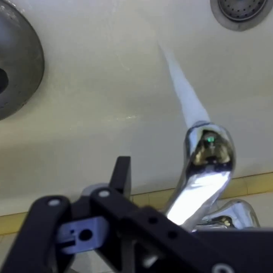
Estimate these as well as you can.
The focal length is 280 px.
From the camera, how far is the spot at pixel (104, 15)?
456 mm, roughly.
Which is nearest the camera out of the spot at pixel (79, 116) and the spot at pixel (99, 199)?
That's the spot at pixel (99, 199).
Roughly how far is the spot at pixel (80, 79) from the spot at pixel (263, 169) in the actual scene?
They're about 345 mm apart.
how far apart the spot at pixel (104, 15) and the spot at pixel (79, 116)
Roughly 186 mm.
Report the point-to-point distance between the spot at pixel (55, 75) and the spot at pixel (175, 153).
Roughly 252 mm.
